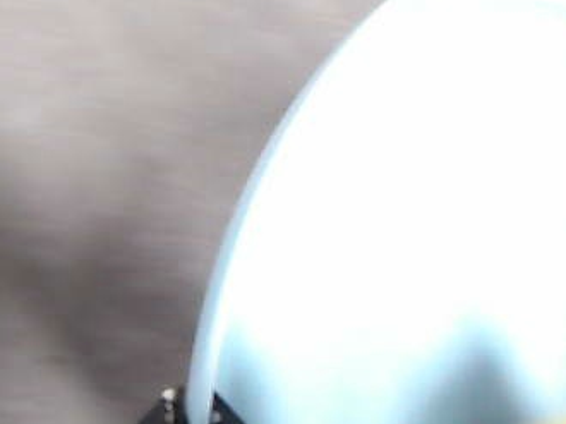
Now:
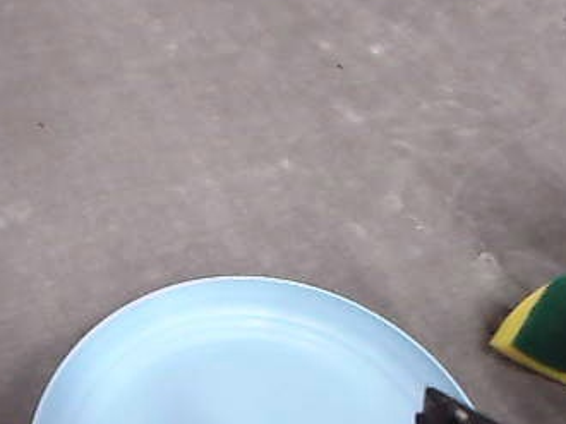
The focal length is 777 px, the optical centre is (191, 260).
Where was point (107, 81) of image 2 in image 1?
out of view
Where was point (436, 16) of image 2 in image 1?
out of view
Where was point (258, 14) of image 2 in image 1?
out of view
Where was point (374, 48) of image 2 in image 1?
out of view
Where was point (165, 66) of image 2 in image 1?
out of view
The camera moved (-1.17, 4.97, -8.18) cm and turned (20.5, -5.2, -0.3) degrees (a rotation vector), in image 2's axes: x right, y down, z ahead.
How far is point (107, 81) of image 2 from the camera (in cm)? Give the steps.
Same point in image 1: out of view, so can't triangulate
Depth by eye ≈ 53.4 cm
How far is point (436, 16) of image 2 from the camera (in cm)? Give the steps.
Same point in image 1: out of view, so can't triangulate
Depth by eye ≈ 64.3 cm
